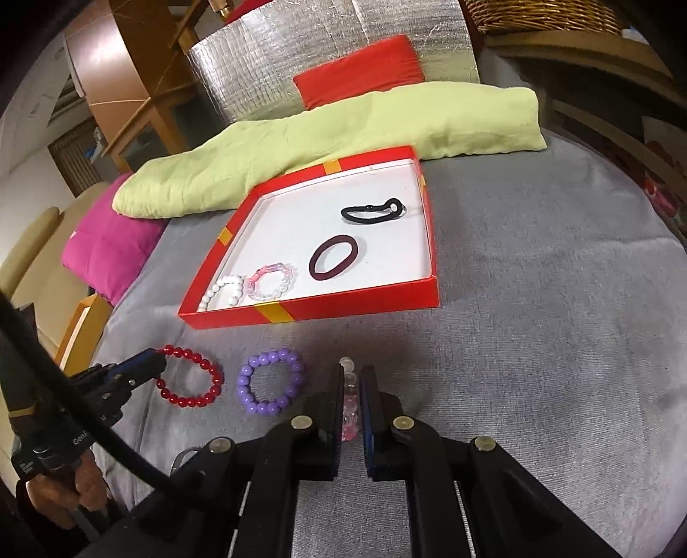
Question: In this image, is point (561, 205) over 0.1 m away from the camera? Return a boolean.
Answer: True

